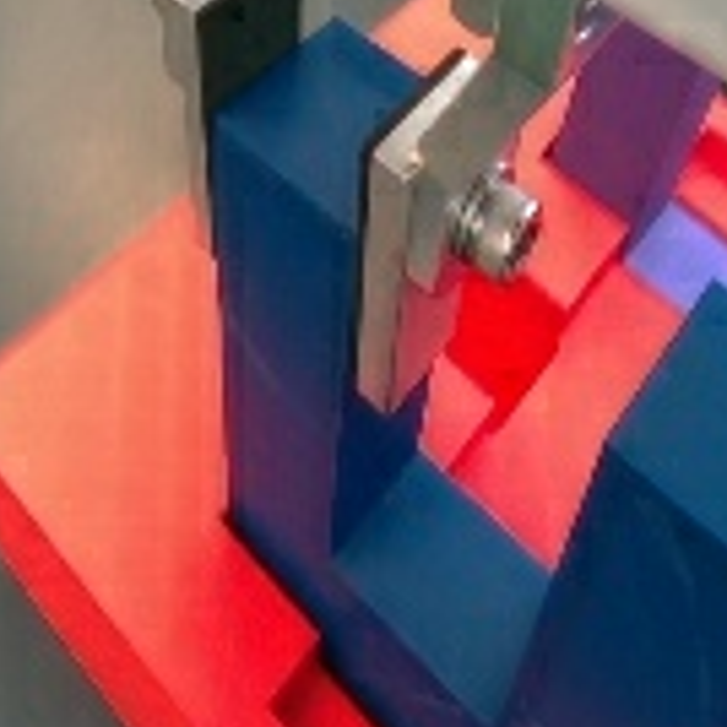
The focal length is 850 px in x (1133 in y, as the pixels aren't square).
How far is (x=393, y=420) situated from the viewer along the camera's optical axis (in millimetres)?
171

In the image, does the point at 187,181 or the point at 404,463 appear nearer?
the point at 404,463

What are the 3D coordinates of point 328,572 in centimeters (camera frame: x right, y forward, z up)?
(-0.8, 17.7, -3.3)

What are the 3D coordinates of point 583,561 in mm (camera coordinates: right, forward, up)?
(31, 122, -21)

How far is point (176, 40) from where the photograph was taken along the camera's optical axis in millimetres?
135

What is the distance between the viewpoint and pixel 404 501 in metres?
0.186

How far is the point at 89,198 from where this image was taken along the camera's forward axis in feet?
1.008

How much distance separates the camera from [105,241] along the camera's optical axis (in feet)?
0.978

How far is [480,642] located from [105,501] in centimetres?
8.7

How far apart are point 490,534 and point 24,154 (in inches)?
8.66

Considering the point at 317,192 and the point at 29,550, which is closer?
the point at 317,192

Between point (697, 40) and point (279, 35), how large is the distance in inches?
3.30

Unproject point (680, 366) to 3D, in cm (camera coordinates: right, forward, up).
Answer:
(4.2, 11.8, -0.1)

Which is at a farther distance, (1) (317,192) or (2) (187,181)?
(2) (187,181)

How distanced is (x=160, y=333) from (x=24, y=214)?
11.5 cm

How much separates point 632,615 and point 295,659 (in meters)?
0.080

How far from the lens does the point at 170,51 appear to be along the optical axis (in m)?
0.138

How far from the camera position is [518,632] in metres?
0.172

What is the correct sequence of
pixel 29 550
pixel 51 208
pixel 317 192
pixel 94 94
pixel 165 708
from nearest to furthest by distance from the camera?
pixel 317 192
pixel 165 708
pixel 29 550
pixel 51 208
pixel 94 94

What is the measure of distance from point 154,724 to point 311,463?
2.78 inches

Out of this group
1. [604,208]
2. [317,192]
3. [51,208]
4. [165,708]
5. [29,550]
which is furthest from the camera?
[51,208]

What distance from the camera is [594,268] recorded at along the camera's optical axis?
247 mm

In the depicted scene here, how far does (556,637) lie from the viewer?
0.133 metres
